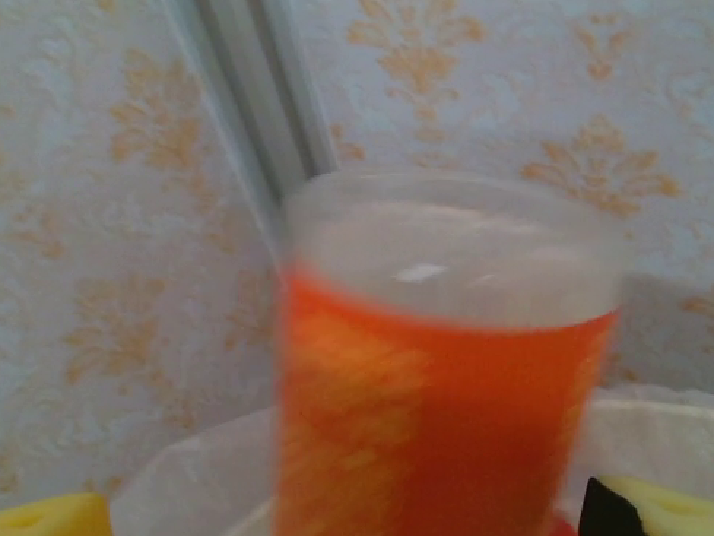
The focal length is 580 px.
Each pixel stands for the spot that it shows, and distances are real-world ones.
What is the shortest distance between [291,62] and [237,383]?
0.174 metres

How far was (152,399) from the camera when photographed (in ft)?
0.881

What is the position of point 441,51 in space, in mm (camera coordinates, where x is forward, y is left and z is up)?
(231, -33, 85)

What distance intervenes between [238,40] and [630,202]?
17.4cm

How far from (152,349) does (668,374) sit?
0.833 ft

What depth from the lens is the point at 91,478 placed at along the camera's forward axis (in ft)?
0.806

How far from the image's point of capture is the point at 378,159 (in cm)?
28.7

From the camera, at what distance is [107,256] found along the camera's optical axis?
0.762ft

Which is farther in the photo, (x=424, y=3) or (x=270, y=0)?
(x=270, y=0)

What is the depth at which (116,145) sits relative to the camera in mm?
226

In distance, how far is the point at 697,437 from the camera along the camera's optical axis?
0.483ft

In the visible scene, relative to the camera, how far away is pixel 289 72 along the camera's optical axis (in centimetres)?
26.2

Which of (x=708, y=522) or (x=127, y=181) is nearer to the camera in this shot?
(x=708, y=522)

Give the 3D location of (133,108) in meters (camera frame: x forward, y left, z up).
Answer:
(0.229, 0.090, 0.064)

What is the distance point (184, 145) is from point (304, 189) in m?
0.066

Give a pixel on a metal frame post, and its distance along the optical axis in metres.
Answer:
(243, 73), 0.250 metres

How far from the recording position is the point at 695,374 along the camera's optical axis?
282 millimetres

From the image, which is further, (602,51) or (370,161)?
(370,161)

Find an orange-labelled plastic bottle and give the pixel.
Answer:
(438, 425)
